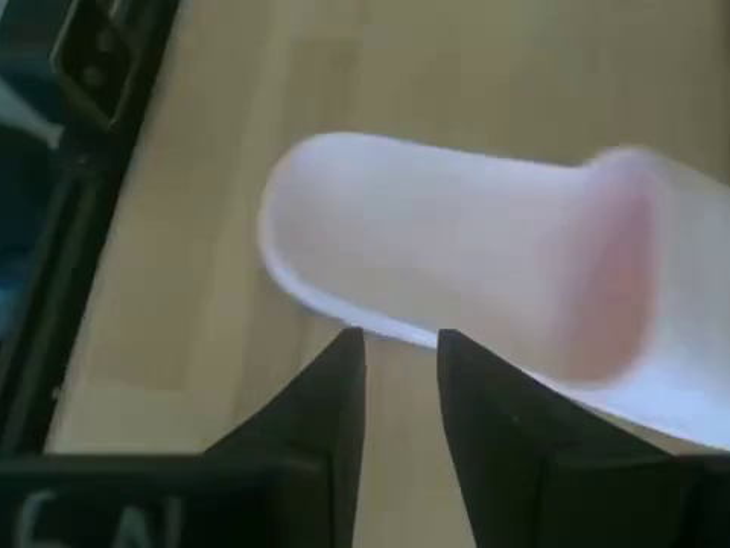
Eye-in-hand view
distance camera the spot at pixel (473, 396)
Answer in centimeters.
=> Maybe 8.0 cm.
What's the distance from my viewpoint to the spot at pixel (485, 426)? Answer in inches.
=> Somewhere near 3.0 in.
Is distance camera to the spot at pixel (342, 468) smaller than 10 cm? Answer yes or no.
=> Yes
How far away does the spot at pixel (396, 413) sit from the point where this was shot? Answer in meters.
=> Looks like 0.204 m.
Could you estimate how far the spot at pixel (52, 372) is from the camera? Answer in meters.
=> It's 0.203 m away.
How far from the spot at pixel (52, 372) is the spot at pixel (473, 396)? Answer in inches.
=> Roughly 7.6 in in a straight line.
